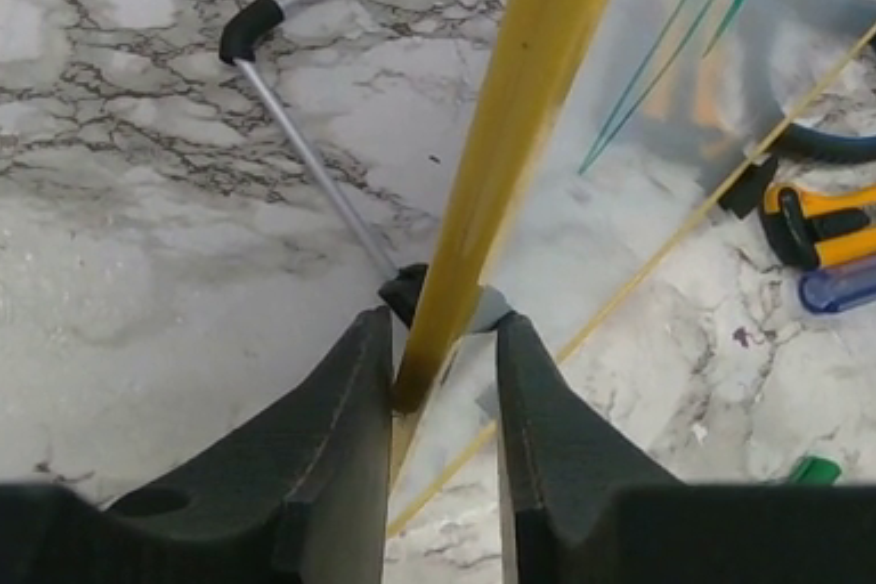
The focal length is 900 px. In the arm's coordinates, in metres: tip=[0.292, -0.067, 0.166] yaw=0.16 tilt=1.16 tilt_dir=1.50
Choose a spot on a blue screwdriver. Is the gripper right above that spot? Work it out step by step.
Blue screwdriver: at (840, 288)
Spot straight below the gripper: (245, 377)
Offset right in the picture ~ 0.250 m
Offset up in the picture ~ 0.043 m
Picture right, in the arm's axes = (cos(yaw), sin(yaw)) = (cos(0.16), sin(0.16)) = (0.987, 0.159)
Picture up, in the arm's axes = (-sin(yaw), cos(yaw)) = (-0.159, 0.987)
Move = offset right * picture right + offset up * picture up = 0.250 * (0.987, 0.159) + 0.043 * (-0.159, 0.987) = (0.240, 0.082) m
Target = tip + move = (0.292, -0.067) + (0.240, 0.082) = (0.532, 0.015) m
Length of the move = sqrt(0.240**2 + 0.082**2) = 0.254 m
Lined up (within 0.02 m)? 0.254 >= 0.02, so no
